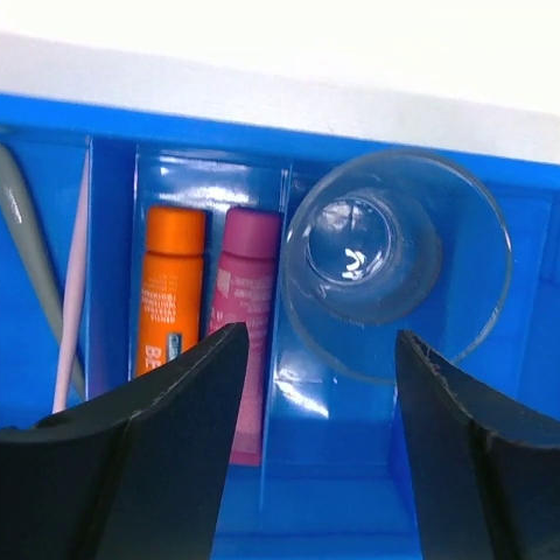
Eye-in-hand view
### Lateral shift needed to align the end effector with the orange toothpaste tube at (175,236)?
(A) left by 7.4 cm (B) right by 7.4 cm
A

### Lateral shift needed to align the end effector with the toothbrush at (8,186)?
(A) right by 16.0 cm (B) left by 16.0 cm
B

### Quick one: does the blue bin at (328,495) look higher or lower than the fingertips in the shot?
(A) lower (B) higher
A

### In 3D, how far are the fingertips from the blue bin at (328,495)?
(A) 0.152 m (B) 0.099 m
A

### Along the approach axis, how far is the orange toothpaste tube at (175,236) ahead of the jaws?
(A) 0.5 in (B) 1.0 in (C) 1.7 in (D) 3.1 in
D

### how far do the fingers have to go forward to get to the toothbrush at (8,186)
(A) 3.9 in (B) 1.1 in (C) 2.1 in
A

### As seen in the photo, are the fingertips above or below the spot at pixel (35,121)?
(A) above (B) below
B

